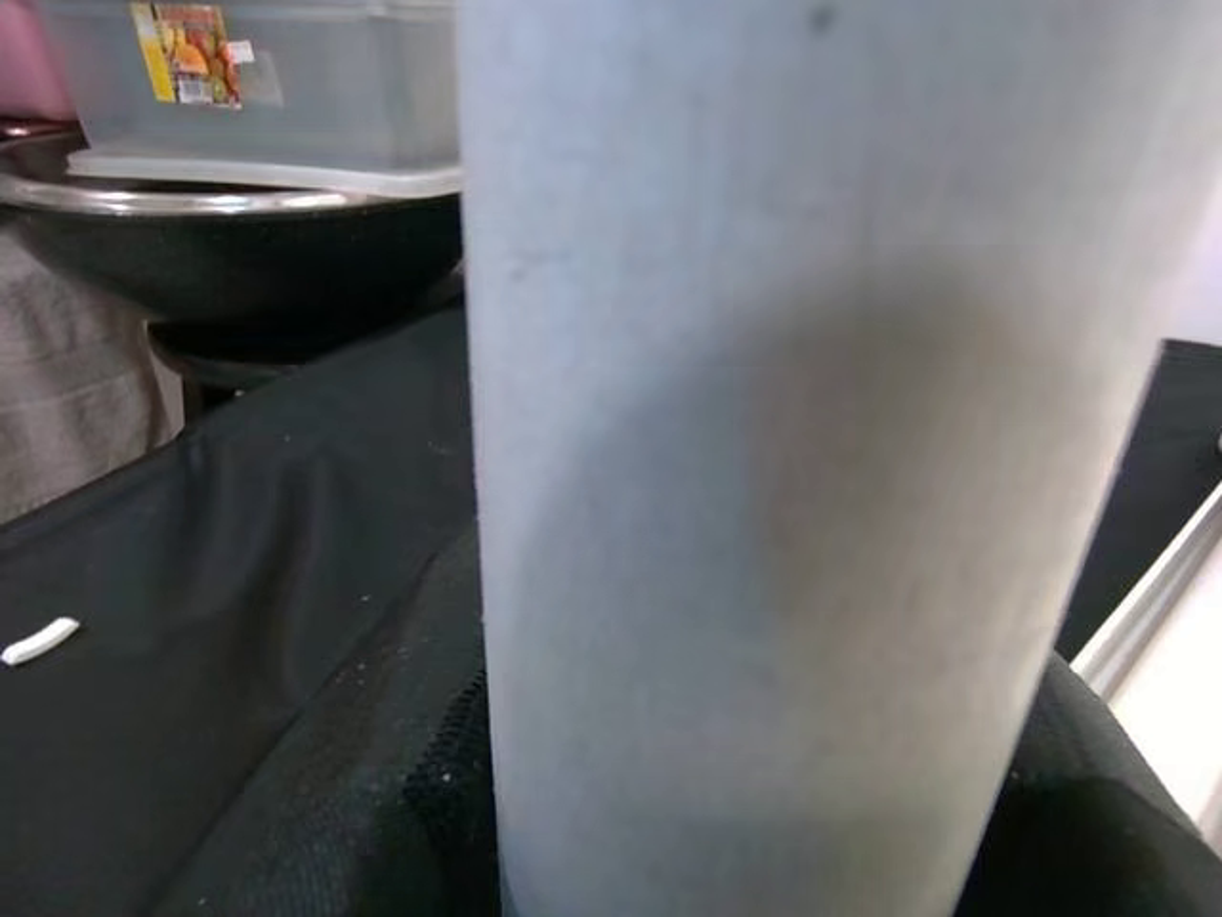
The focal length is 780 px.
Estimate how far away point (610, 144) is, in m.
0.045
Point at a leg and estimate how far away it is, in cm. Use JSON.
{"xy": [762, 438], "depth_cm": 5.1}
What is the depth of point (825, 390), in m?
0.049
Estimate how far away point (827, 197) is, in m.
0.045
